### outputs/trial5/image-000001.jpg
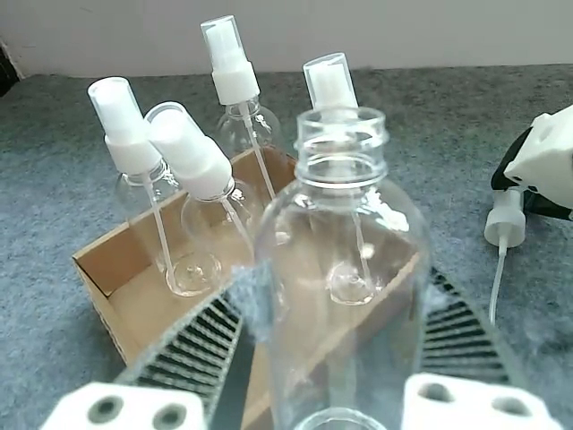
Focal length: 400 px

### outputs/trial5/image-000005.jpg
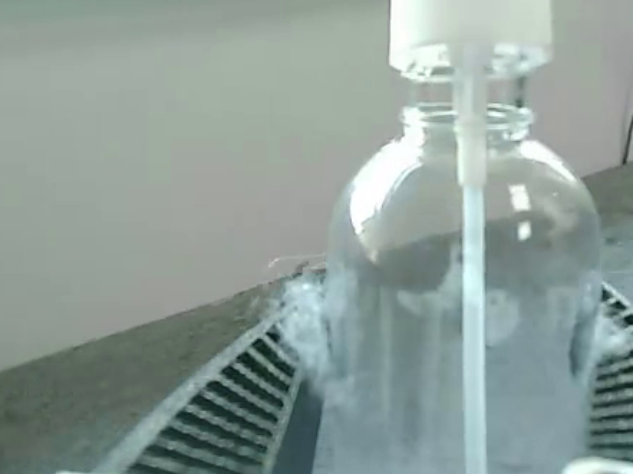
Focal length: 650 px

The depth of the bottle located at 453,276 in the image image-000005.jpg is 0.09 metres.
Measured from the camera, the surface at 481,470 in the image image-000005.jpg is 0.10 metres away.
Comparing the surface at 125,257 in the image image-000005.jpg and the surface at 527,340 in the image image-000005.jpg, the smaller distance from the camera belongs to the surface at 527,340 in the image image-000005.jpg.
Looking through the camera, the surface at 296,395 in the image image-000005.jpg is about 0.11 metres away.
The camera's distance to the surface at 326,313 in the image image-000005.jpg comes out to 0.11 metres.
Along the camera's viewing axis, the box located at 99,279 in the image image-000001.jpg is 0.26 metres out.
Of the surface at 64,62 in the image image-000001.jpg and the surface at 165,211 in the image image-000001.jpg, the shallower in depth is the surface at 165,211 in the image image-000001.jpg.
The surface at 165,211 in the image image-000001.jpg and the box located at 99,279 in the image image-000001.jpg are 0.08 metres apart.
